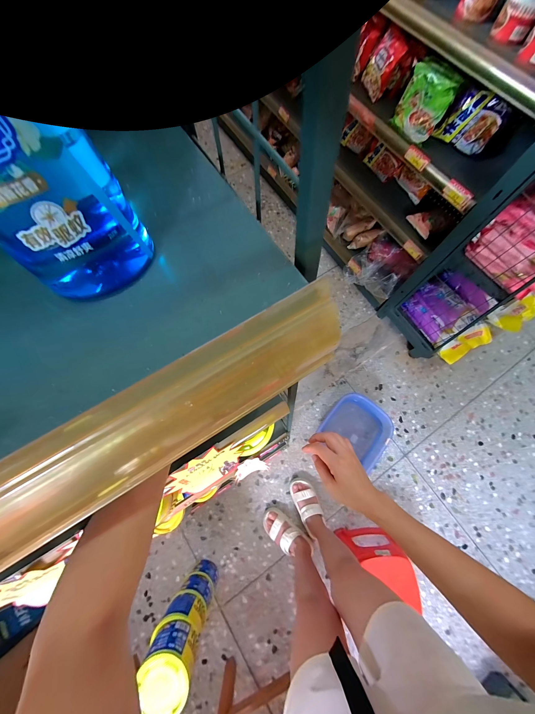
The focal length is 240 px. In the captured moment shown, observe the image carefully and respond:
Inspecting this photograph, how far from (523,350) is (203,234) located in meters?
1.945

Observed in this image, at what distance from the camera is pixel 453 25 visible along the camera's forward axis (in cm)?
65.8

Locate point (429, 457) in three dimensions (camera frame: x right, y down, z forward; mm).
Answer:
(816, 504, 1209)

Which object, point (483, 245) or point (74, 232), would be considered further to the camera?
point (483, 245)

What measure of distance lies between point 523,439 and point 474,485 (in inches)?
15.32

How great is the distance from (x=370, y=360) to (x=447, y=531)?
0.847 metres

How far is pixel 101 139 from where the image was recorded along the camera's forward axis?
0.154m

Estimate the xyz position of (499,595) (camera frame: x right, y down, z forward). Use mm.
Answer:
(271, 278, 280)

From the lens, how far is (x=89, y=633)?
0.633ft

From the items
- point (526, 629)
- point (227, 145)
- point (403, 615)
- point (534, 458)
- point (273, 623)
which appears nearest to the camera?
point (526, 629)

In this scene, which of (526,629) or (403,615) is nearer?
(526,629)

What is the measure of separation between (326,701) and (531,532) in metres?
1.380

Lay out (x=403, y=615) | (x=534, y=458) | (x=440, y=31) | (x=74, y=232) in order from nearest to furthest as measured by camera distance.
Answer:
(x=74, y=232), (x=403, y=615), (x=440, y=31), (x=534, y=458)

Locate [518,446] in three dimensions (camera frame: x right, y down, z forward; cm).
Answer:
(129.5, 45.9, 124.0)

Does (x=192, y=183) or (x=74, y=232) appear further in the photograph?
(x=192, y=183)

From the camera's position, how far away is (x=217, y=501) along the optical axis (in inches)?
43.15

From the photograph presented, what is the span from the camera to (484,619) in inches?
11.02

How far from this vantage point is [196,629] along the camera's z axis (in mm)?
727

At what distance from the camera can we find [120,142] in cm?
15.3

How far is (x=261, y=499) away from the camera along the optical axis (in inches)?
44.21

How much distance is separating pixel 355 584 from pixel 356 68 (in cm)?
173.9

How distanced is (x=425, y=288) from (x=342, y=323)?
16.89 inches

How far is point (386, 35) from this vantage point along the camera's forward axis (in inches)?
32.95
